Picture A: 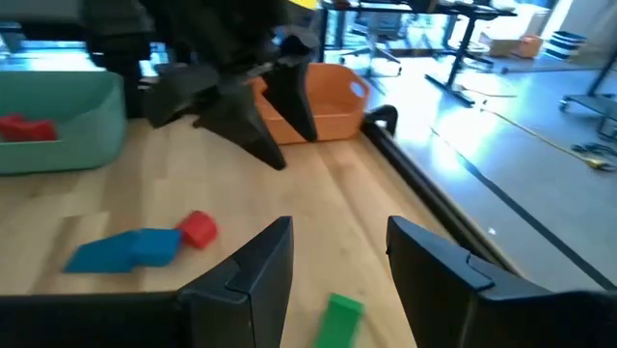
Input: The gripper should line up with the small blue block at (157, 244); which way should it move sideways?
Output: left
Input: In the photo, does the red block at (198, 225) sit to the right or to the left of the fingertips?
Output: left
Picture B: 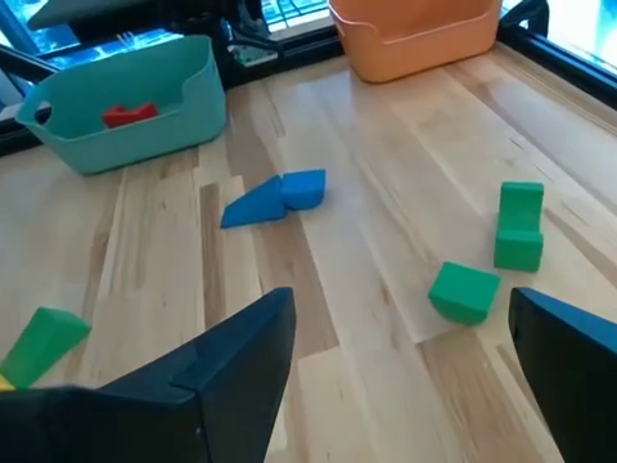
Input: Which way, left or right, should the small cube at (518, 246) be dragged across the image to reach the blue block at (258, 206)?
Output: left
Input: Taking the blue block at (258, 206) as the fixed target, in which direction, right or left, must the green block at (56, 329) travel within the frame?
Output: right
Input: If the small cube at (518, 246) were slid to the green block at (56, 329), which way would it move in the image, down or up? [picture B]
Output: down
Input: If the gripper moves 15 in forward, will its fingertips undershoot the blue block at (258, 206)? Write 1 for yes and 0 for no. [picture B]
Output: 0
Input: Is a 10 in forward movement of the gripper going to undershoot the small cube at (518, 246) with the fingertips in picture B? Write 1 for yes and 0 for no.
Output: 0
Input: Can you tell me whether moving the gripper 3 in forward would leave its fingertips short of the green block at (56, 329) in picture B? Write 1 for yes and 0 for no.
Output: 1
